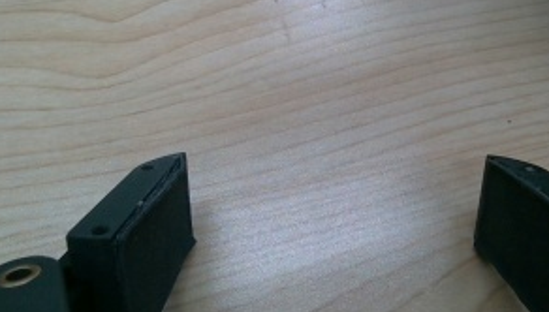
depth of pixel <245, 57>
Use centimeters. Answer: Around 13.4 centimeters
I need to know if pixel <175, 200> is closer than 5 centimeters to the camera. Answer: No
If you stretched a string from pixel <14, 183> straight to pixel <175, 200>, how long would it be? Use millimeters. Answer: Around 60 millimeters
